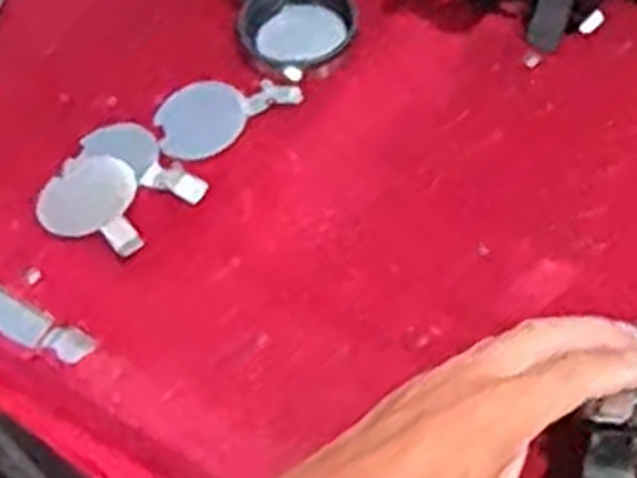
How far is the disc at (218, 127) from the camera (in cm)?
66.8
